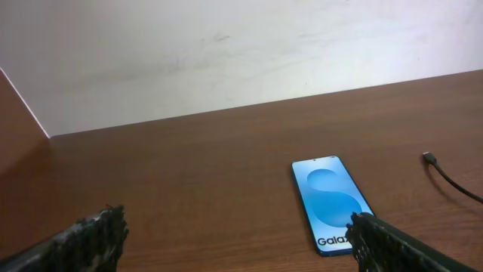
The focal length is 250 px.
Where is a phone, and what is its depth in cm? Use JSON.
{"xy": [333, 197], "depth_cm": 30.9}
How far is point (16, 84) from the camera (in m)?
0.602
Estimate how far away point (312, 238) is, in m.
0.274
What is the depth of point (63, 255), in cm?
6.4
